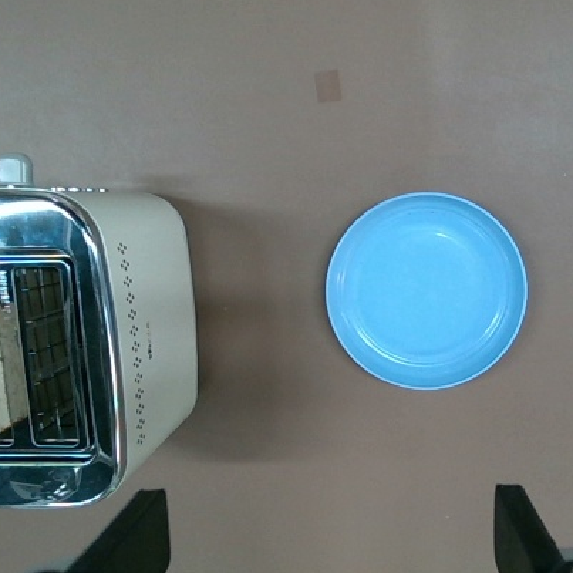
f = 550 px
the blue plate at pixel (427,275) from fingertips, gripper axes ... Right by 6.8 centimetres, then up by 4.2 centimetres, then forward by 40.0 centimetres.
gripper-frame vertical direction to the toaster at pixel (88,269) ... Up.
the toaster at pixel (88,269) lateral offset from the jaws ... Left by 19.4 centimetres.
